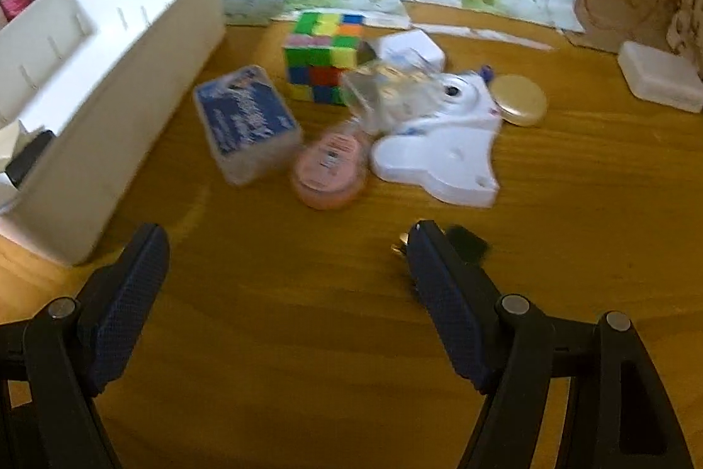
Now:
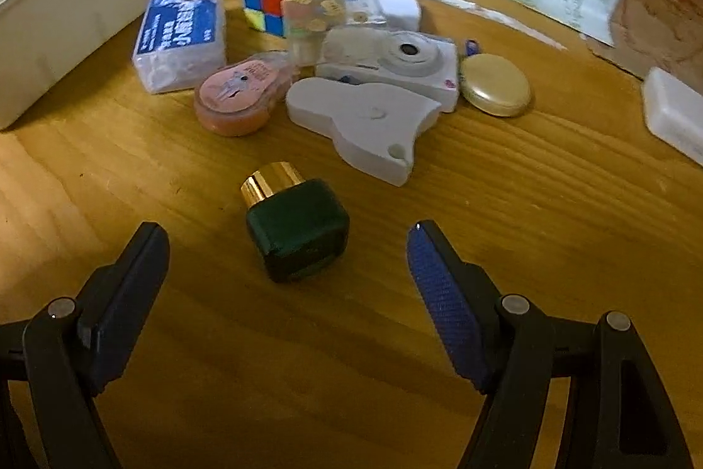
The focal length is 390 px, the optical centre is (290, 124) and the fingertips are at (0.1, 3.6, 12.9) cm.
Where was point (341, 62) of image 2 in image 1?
[406, 117]
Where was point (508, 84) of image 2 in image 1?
[529, 96]
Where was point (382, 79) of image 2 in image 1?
[444, 124]
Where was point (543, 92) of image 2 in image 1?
[551, 93]
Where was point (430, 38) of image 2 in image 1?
[461, 75]
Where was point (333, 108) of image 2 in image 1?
[423, 161]
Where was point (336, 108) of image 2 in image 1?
[425, 160]
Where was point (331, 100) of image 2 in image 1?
[419, 154]
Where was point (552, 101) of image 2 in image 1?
[559, 97]
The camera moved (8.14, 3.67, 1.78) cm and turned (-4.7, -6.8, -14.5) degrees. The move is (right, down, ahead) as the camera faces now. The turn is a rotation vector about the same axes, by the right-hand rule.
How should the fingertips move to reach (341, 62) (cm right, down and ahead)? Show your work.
Match in image 1: (406, 117)
Lens distortion: small
Corrected for the turn = (406, 117) rotated by (4.7, 6.8, 14.5) degrees = (460, 121)
Disparity in x = 460 − 341 = 119 px
Pixels from centre = 460 − 290 = 170 px
Depth = (focal length × move right − pixels from centre × move ahead) / disparity = (390 × 8.14 − 170 × 1.78) / 119 = (3174.6 − 302.6) / 119 = 2872 / 119 = 24.1 cm
Right of the camera = (x − centre x) × depth / focal length = (341 − 290) × 24.1 / 390 = 3.2 cm
Down from the camera = (y − centre y) × depth / focal length = (62 − 124) × 24.1 / 390 = -3.8 cm
From the fingertips = (right, down, depth) − fingertips = (3.2, -3.8, 24.1) − (0.1, 3.6, 12.9) = (3.1, -7.4, 11.2) cm
Between the fingers? no
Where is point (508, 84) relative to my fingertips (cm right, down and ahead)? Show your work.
Match in image 1: (529, 96)
Lens distortion: too large to triangulate
Depth by eye ≈ 22.6 cm
Right of the camera ≈ 14.3 cm
Down from the camera ≈ -2.6 cm
From the fingertips = (right, down, depth) − fingertips = (14.3, -2.6, 22.6) − (0.1, 3.6, 12.9) = (14.2, -6.2, 9.7) cm
Between the fingers? no
